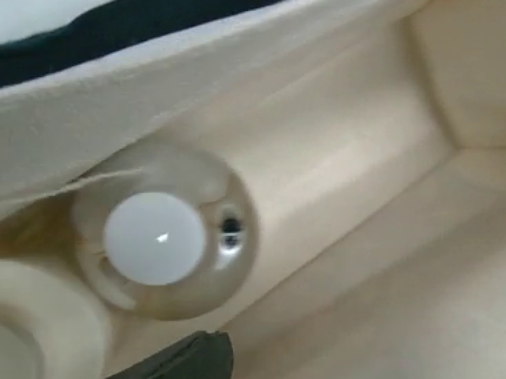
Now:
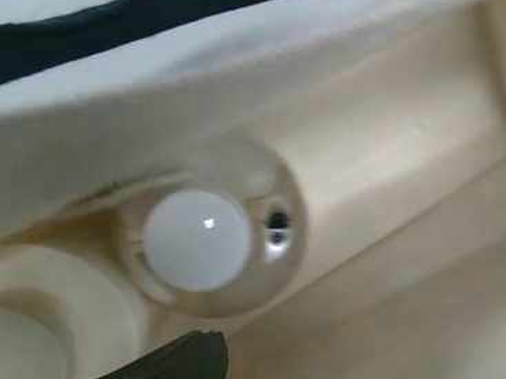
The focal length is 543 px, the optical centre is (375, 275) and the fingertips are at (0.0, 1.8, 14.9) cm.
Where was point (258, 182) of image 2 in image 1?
[211, 189]
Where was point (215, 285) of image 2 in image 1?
[178, 279]
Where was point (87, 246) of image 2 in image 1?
[47, 258]
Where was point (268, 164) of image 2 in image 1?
[219, 173]
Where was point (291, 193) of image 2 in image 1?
[242, 200]
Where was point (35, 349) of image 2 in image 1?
[6, 355]
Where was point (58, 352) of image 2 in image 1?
[28, 358]
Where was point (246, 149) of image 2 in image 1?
[198, 159]
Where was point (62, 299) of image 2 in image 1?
[28, 310]
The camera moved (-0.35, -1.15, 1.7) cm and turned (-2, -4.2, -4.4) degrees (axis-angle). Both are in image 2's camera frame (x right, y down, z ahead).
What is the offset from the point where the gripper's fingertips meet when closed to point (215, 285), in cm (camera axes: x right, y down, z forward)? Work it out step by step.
Match in image 1: (178, 279)
Lens distortion: small
With the camera's turn undone = (178, 279) rotated by (2, 4.2, 4.4) degrees = (223, 247)
Disparity in y = 247 - 285 = -38 px
Pixels from centre = 247 - 275 = -28 px
Depth = (focal length * move down - pixels from centre * move ahead) / disparity = (543 * (-1.15) - (-28) * 1.7) / (-38) = (-624.45 - (-47.6)) / (-38) = -576.85 / (-38) = 15.2 cm
Right of the camera = (x - centre x) * depth / focal length = (215 - 375) * 15.2 / 543 = -4.5 cm
Down from the camera = (y - centre y) * depth / focal length = (285 - 275) * 15.2 / 543 = 0.3 cm
From the fingertips = (right, down, depth) - fingertips = (-4.5, 0.3, 15.2) - (0.0, 1.8, 14.9) = (-4.5, -1.5, 0.3) cm
Would the fingertips close on that exact spot? maybe
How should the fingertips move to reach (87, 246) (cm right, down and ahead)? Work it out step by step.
Match in image 1: (47, 258)
Lens distortion: small
With the camera's turn undone = (47, 258) rotated by (2, 4.2, 4.4) degrees = (101, 217)
Disparity in y = 217 - 246 = -29 px
Pixels from centre = 217 - 275 = -58 px
Depth = (focal length * move down - pixels from centre * move ahead) / disparity = (543 * (-1.15) - (-58) * 1.7) / (-29) = (-624.45 - (-98.6)) / (-29) = -525.85 / (-29) = 18.1 cm
Right of the camera = (x - centre x) * depth / focal length = (87 - 375) * 18.1 / 543 = -9.6 cm
Down from the camera = (y - centre y) * depth / focal length = (246 - 275) * 18.1 / 543 = -1.0 cm
From the fingertips = (right, down, depth) - fingertips = (-9.6, -1.0, 18.1) - (0.0, 1.8, 14.9) = (-9.6, -2.8, 3.2) cm
Would the fingertips close on that exact spot? no
